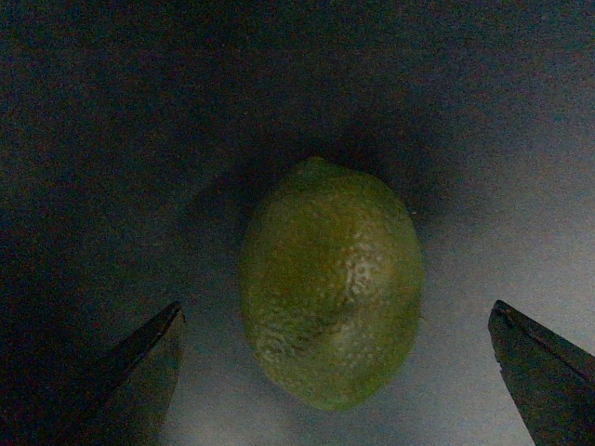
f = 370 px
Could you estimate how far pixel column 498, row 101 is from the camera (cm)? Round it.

12 cm.

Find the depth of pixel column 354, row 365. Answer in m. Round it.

0.10 m.

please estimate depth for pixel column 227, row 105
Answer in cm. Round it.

15 cm.

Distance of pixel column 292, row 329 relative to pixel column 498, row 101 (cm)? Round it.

10 cm.

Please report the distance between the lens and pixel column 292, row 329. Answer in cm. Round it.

10 cm.

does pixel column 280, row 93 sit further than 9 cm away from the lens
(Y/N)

Y.

